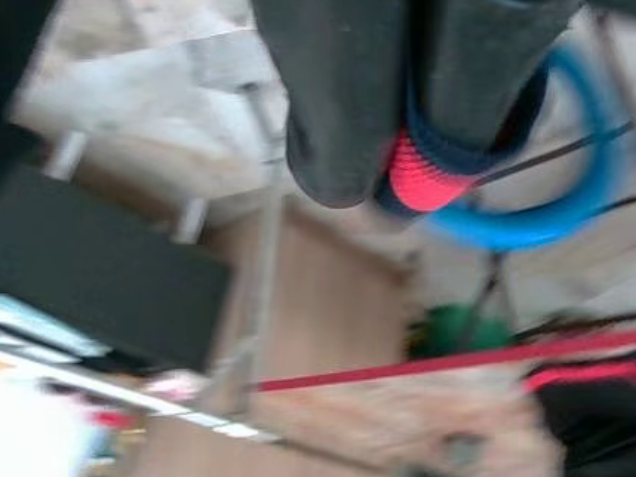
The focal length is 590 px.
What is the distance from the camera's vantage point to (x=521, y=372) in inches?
29.23

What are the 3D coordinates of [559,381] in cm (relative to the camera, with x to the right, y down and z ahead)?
(29.1, 17.3, 70.0)

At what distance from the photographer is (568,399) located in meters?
0.70

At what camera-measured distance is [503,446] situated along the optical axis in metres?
1.08

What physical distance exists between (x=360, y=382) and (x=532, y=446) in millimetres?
376

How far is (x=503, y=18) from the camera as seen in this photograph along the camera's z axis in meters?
0.10

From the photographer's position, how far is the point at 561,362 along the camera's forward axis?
2.293 ft

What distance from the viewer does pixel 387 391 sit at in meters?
0.92

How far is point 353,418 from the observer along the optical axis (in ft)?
3.62

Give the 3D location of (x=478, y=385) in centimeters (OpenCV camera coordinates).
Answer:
(22.7, 21.0, 83.1)

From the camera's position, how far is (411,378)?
85.7cm

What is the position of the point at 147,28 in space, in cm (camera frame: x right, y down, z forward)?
(-36.3, -44.8, 127.8)

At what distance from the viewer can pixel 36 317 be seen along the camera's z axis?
1.34 meters
